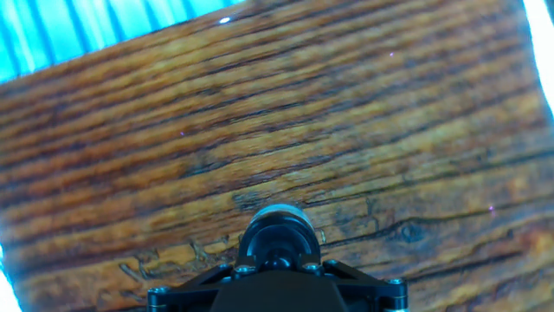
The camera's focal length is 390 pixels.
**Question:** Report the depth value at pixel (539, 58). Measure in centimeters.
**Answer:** About 41.2 cm

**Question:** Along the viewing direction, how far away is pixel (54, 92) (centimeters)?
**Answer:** About 42.4 cm

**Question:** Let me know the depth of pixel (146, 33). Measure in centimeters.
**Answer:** About 42.2 cm

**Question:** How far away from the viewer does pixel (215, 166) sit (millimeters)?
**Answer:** About 419 mm

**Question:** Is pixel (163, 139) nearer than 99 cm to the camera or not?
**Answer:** Yes

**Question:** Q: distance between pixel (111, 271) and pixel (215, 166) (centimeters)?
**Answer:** About 15.7 cm

